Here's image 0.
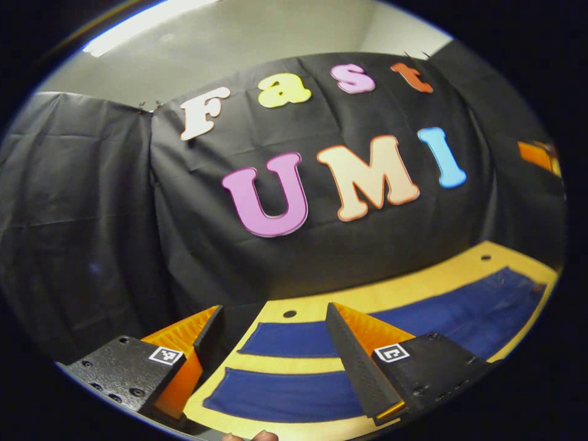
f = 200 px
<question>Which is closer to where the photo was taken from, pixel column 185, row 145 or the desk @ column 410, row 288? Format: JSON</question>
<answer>{"estimate": "desk @ column 410, row 288"}</answer>
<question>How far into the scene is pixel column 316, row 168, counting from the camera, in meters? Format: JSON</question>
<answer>{"estimate_m": 0.675}</answer>
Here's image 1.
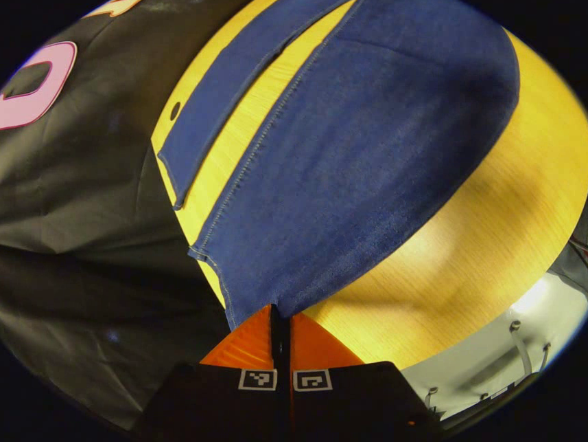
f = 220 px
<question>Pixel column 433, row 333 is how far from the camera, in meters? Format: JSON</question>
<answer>{"estimate_m": 0.106}</answer>
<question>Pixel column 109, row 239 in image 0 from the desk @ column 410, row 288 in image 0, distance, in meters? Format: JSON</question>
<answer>{"estimate_m": 1.152}</answer>
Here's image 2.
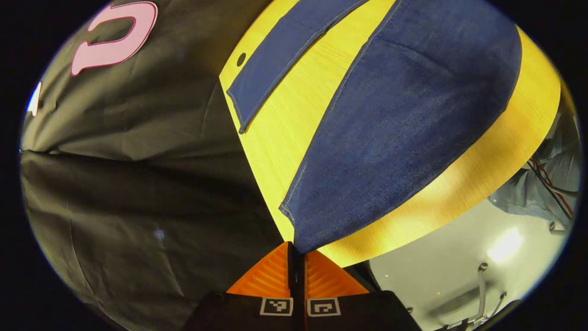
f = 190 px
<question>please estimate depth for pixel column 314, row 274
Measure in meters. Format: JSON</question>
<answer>{"estimate_m": 0.089}</answer>
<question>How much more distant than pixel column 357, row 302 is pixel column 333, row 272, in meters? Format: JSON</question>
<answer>{"estimate_m": 0.035}</answer>
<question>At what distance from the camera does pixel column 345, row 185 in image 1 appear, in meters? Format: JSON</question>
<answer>{"estimate_m": 0.140}</answer>
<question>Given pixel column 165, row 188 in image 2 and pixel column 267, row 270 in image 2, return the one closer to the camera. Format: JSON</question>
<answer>{"estimate": "pixel column 267, row 270 in image 2"}</answer>
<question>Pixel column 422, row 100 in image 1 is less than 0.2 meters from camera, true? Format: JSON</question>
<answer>{"estimate": true}</answer>
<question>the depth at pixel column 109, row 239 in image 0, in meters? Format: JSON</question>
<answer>{"estimate_m": 0.492}</answer>
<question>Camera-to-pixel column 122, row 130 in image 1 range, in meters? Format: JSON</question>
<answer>{"estimate_m": 0.426}</answer>
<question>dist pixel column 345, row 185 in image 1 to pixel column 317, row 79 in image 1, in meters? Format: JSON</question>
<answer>{"estimate_m": 0.109}</answer>
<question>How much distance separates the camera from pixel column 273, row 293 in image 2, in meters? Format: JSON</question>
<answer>{"estimate_m": 0.071}</answer>
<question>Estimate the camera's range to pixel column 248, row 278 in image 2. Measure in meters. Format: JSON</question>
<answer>{"estimate_m": 0.083}</answer>
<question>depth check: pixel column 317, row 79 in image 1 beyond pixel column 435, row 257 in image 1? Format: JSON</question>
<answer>{"estimate": true}</answer>
